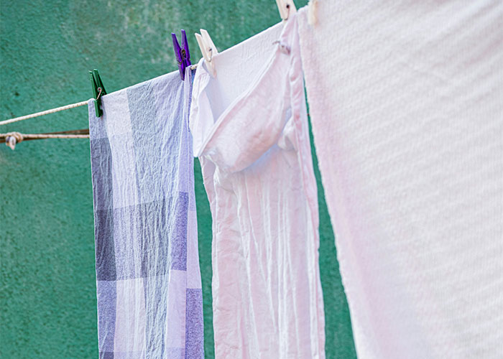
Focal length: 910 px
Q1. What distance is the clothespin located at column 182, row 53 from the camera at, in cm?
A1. Its depth is about 130.4 cm.

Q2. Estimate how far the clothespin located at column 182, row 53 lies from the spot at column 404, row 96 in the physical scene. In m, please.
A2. Roughly 0.407 m.

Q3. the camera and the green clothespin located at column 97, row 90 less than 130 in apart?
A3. Yep

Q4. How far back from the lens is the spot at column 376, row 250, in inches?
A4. Its depth is about 40.6 in.

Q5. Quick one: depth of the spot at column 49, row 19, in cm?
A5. That's 183.1 cm.

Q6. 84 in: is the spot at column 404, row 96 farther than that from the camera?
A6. Nope

